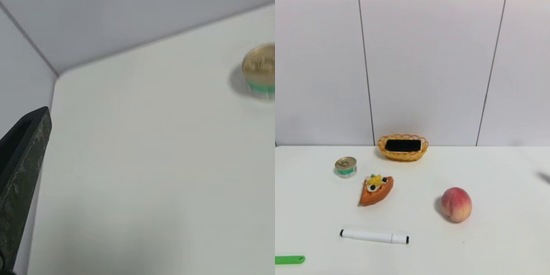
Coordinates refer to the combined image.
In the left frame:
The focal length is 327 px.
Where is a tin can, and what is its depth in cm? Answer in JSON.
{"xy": [269, 71], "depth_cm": 39.8}
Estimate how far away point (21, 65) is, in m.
0.516
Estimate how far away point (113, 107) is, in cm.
50.8
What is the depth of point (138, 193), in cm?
41.1
